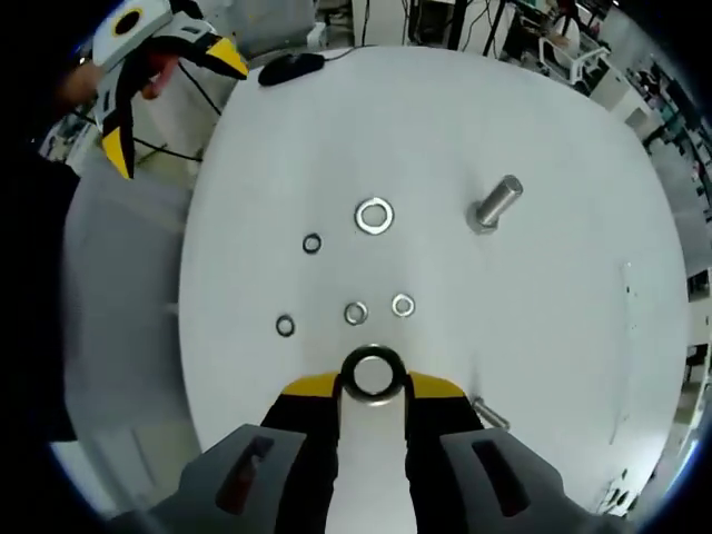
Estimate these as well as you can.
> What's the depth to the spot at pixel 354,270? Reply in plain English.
Roughly 202 mm from the viewpoint.
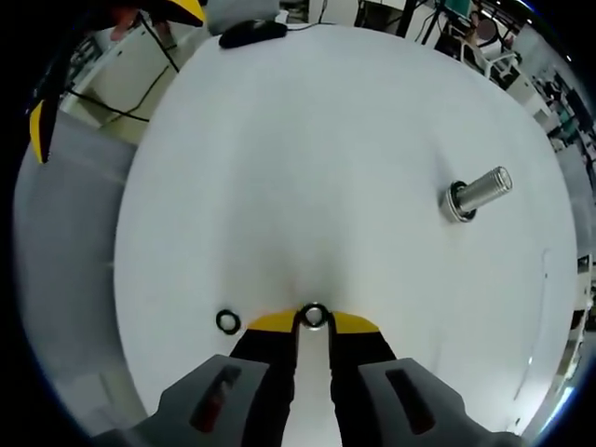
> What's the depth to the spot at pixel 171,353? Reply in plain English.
Roughly 111 mm from the viewpoint.
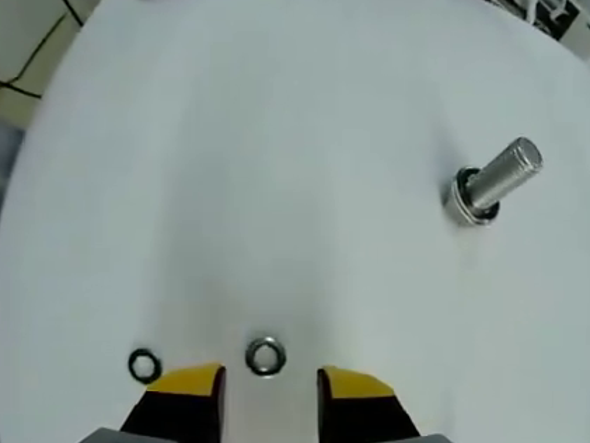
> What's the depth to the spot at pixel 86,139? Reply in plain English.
Roughly 163 mm from the viewpoint.
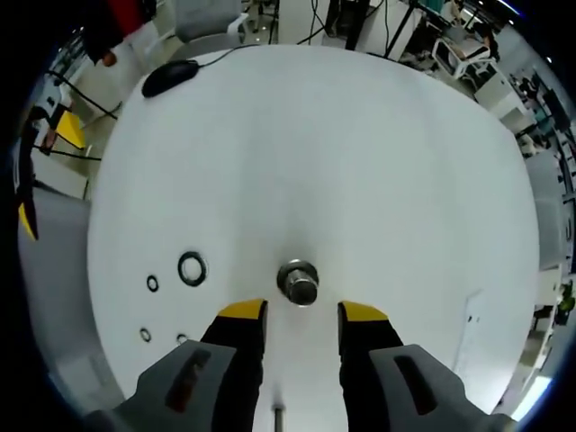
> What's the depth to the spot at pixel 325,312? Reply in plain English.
Roughly 166 mm from the viewpoint.
